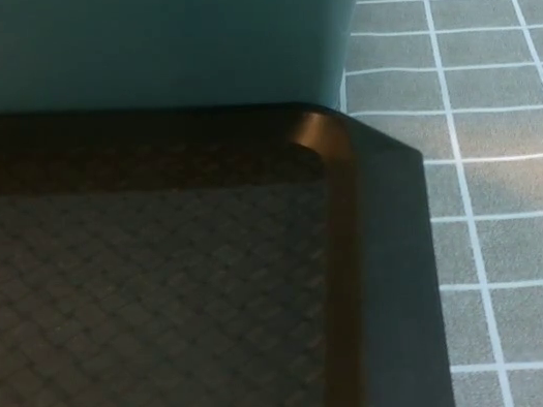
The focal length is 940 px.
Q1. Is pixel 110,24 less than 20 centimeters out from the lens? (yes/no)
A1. no

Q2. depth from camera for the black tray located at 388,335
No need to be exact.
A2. The depth is 26 centimeters.

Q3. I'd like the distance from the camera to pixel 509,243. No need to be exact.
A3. Approximately 33 centimeters.

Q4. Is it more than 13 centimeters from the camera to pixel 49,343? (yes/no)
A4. yes

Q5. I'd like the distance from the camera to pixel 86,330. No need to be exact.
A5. The depth is 32 centimeters.

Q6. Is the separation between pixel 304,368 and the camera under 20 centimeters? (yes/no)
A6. no

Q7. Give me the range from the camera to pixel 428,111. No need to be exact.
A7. It's 41 centimeters away.

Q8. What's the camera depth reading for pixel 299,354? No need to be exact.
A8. Depth: 30 centimeters.

